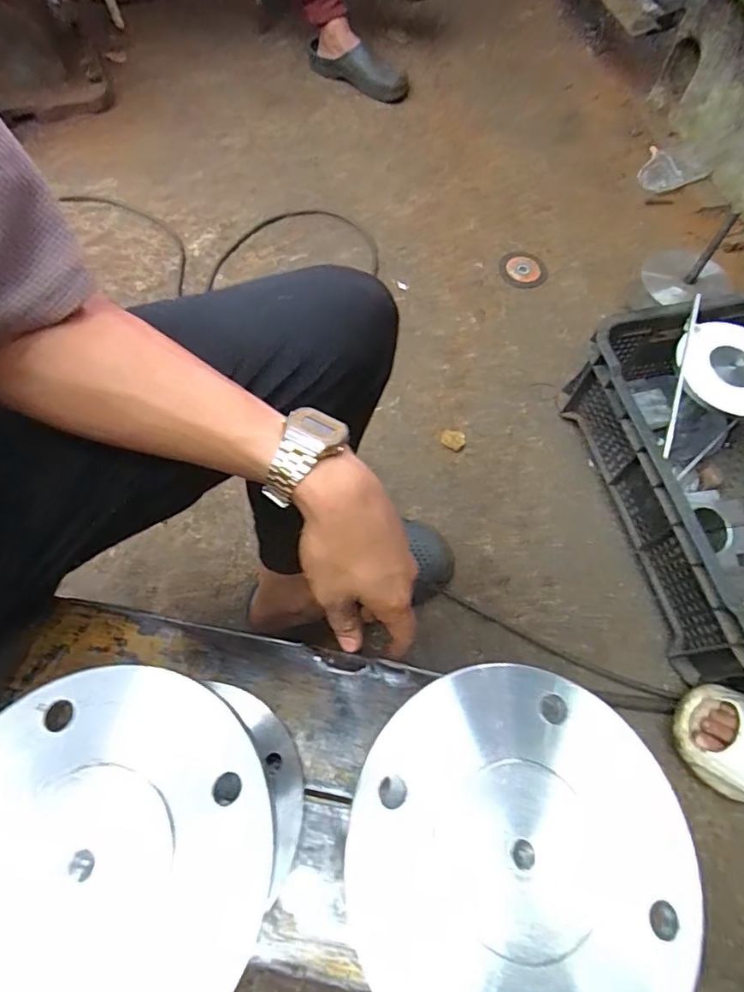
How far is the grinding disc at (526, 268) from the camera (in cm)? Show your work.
Edges: (500, 270), (547, 270)
Physical size ≈ 9.5 cm
Size in the image = 547 − 500 = 47 px
Focal length ≈ 530 px
Distance = focal length × physical size ÷ size in the image = 530 × 9.5 ÷ 47 = 107.1 cm
